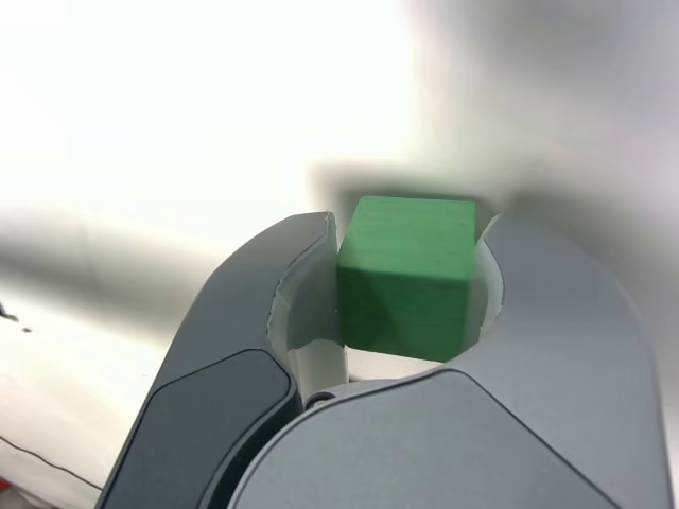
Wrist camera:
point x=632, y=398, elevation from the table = 9.4 cm
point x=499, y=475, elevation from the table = 10.9 cm
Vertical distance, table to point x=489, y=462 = 10.7 cm
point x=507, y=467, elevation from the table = 10.8 cm
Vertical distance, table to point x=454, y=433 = 10.4 cm
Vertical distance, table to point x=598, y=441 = 10.1 cm
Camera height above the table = 13.3 cm
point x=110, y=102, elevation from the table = 0.0 cm
